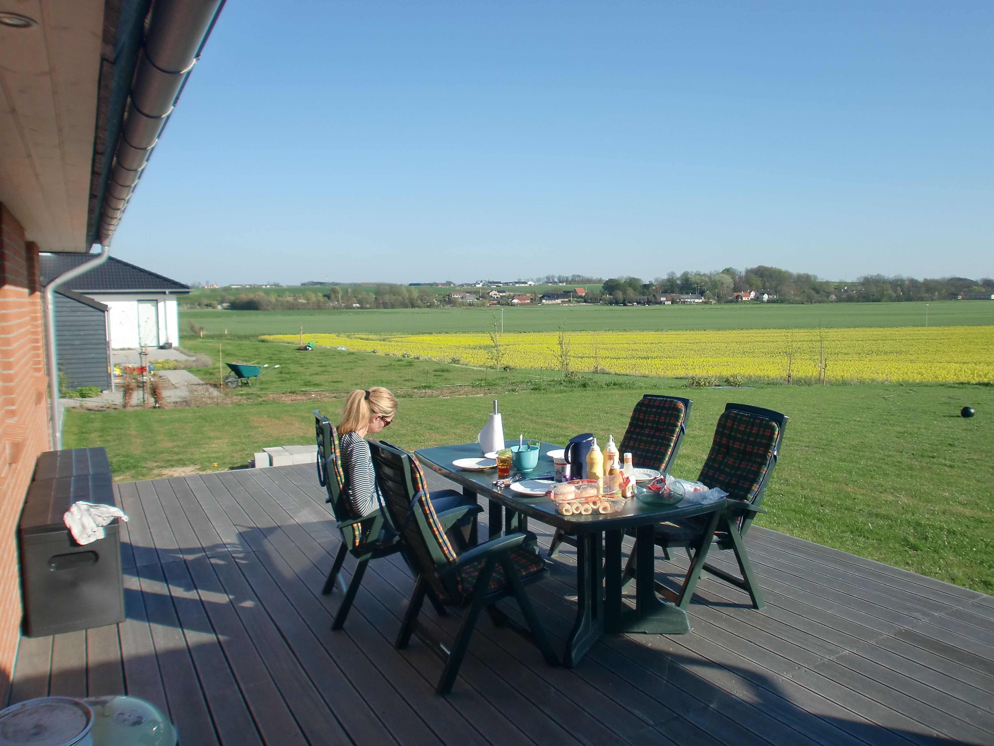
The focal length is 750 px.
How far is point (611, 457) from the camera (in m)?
3.667
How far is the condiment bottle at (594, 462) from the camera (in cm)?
362.1
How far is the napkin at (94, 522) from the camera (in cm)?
390.9
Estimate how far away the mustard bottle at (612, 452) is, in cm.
370.9
